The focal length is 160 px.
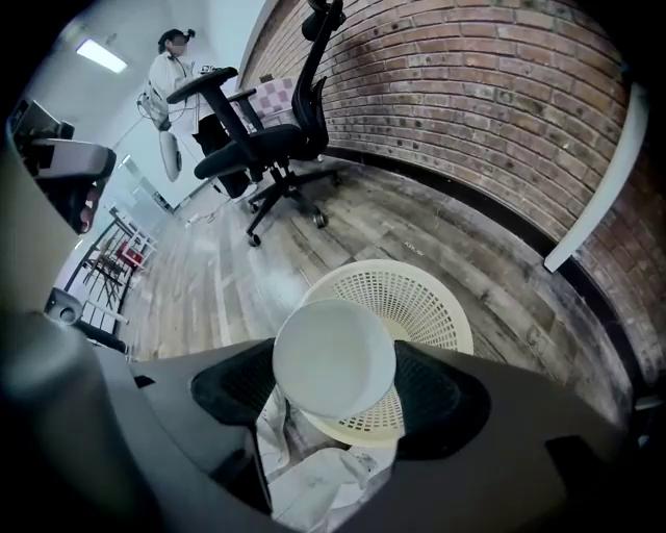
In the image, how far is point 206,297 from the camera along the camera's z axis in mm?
710

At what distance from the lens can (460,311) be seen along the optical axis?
0.18 metres

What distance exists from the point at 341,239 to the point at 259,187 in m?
1.22

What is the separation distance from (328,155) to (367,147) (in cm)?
58.4

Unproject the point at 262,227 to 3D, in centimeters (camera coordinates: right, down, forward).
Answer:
(-45.1, -23.8, 90.6)

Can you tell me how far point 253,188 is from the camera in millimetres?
1352

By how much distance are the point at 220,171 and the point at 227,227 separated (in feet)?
2.35

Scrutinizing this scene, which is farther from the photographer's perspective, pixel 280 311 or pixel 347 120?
pixel 347 120

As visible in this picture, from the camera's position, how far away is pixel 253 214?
104.7 cm

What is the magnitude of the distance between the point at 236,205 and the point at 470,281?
173.5cm

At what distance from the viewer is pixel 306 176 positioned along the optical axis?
85.7cm

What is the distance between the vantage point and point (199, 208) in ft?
5.74

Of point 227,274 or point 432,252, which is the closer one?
point 432,252

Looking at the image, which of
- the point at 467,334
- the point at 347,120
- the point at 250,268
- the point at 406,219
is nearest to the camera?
the point at 467,334

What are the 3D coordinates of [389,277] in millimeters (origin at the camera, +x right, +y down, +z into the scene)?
(96, 21, 268)

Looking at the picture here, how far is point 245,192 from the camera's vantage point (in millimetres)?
1372

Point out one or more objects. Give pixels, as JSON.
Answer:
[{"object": "trash bin", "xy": [416, 301]}, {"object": "paper cup", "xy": [333, 357]}]

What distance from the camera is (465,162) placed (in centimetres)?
48.2
